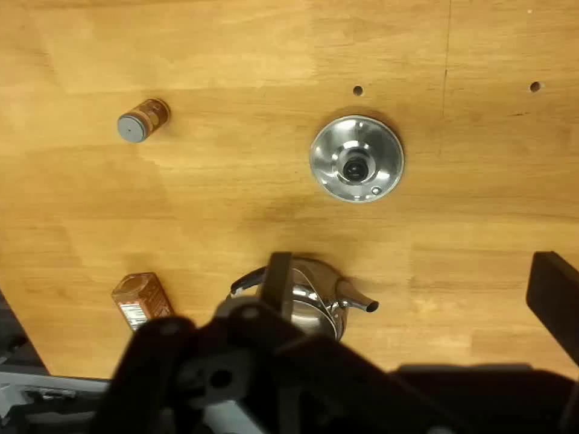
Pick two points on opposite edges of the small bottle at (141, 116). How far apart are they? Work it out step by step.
Physical size ≈ 3.0 cm
Edges: (135, 106), (151, 133)
Size in pixels = √((151 - 135)² + (133 - 106)²) = 31 px
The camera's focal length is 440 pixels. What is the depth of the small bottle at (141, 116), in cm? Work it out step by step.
Distance = focal length · physical size / size in pixels = 440 · 3.0 / 31 = 42.6 cm
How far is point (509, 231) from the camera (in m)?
0.48
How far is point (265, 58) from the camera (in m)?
0.41
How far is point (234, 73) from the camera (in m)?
0.43
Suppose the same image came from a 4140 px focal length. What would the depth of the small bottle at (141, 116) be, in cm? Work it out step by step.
Distance = focal length · physical size / size in pixels = 4140 · 3.0 / 31 = 400.6 cm
